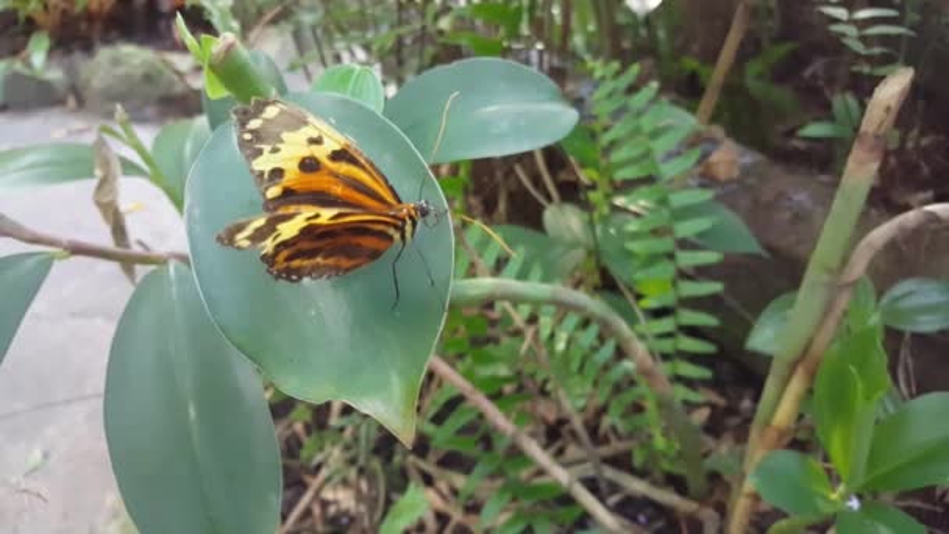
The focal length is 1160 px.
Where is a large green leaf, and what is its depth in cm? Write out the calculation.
Pixel: (333, 309)
Endpoints: (227, 125), (414, 431)
Size in pixels = sqrt((414 - 227)^2 + (431 - 125)^2) = 359 px
Physical size ≈ 7.0 cm
Depth = focal length * physical size / size in pixels = 1160 * 7.0 / 359 = 22.6 cm
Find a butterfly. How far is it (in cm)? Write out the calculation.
Pixel: (316, 197)
Endpoints: (231, 113), (398, 289)
Size in pixels = sqrt((398 - 231)^2 + (289 - 113)^2) = 243 px
Physical size ≈ 4.9 cm
Depth = focal length * physical size / size in pixels = 1160 * 4.9 / 243 = 23.4 cm
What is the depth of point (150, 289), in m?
0.28
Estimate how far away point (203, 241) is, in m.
0.23
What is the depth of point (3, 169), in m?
0.33
